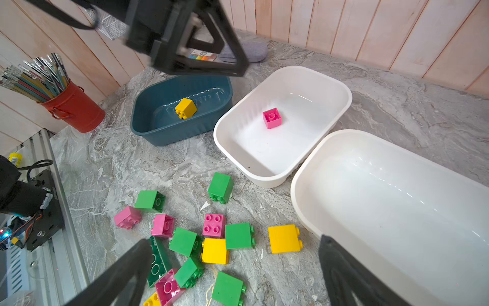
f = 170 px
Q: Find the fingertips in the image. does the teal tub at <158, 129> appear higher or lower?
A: In the image, the teal tub at <158, 129> appears higher than the fingertips.
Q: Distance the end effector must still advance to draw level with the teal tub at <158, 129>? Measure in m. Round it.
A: It's 0.28 meters.
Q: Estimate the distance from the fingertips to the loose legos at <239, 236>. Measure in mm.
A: About 173 millimeters.
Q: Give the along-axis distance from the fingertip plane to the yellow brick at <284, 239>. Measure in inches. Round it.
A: Roughly 4 inches.
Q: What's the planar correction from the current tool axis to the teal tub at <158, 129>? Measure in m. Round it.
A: The alignment correction needed for the teal tub at <158, 129> in gripper coordinates is 0.15 meters left and 0.04 meters down.
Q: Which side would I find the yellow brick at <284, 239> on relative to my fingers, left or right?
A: That's right.
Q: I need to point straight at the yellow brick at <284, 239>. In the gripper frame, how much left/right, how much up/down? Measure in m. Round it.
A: Move the gripper 0.07 meters right and 0.12 meters down.
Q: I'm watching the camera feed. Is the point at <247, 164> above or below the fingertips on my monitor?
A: The point at <247, 164> appears above the fingertips in the 2D image.
